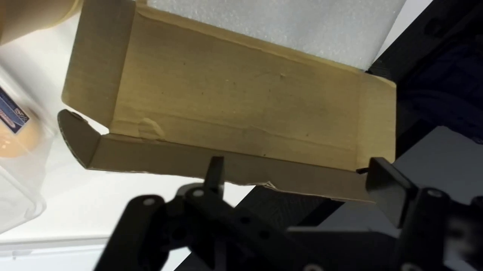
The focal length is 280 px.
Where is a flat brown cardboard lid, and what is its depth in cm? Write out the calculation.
Position in the image: (234, 98)
Endpoints: (65, 78), (396, 119)
Span in pixels = √((396 - 65)² + (119 - 78)²) = 334 px
Real span ≈ 32.9 cm
Depth = focal length · real span / span in pixels = 280 · 32.9 / 334 = 27.6 cm
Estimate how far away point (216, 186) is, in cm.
12.7
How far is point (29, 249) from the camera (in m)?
0.410
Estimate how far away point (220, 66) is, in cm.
27.0
